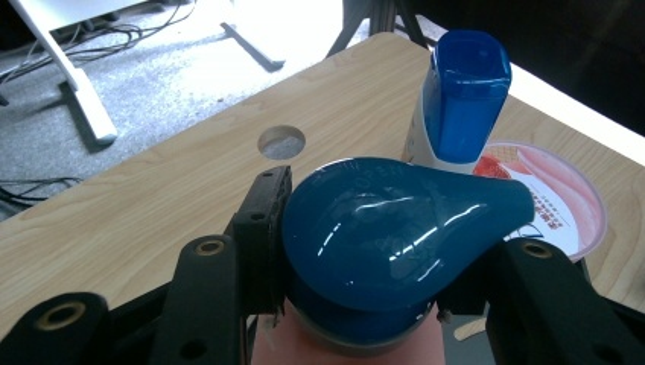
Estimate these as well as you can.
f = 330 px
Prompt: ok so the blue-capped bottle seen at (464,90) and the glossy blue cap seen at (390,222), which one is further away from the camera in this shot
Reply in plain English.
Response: For the blue-capped bottle seen at (464,90) versus the glossy blue cap seen at (390,222), the deeper object is the blue-capped bottle.

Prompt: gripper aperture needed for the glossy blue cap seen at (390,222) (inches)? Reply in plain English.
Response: The glossy blue cap seen at (390,222) has a width of 1.8 in.

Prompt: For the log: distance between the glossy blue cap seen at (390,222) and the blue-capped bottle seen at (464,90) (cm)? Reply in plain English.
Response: From the glossy blue cap seen at (390,222) to the blue-capped bottle seen at (464,90) it is 9.0 cm.

